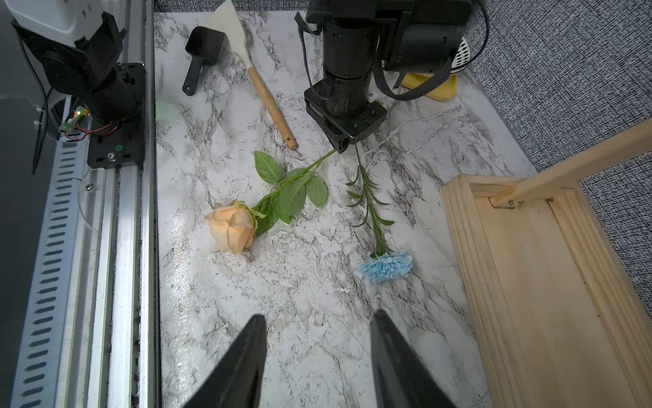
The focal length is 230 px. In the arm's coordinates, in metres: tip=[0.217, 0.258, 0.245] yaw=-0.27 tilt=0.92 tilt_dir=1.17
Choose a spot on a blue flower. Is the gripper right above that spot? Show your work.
Blue flower: at (390, 267)
Where the gripper would land: (289, 320)
Gap right in the picture ≈ 0.128 m
Gap up in the picture ≈ 0.060 m
Picture right, in the arm's axes = (cos(yaw), sin(yaw)) = (cos(-0.27), sin(-0.27)) = (0.964, -0.267)
Picture up, in the arm's axes = (-sin(yaw), cos(yaw)) = (0.267, 0.964)
Move = gap right * picture right + gap up * picture up = 0.128 * (0.964, -0.267) + 0.060 * (0.267, 0.964) = (0.139, 0.024) m
Target = tip + move = (0.217, 0.258) + (0.139, 0.024) = (0.356, 0.282) m
Length of the move = sqrt(0.139^2 + 0.024^2) = 0.141 m
Lined up (within 0.02 m)? 0.141 >= 0.02, so no
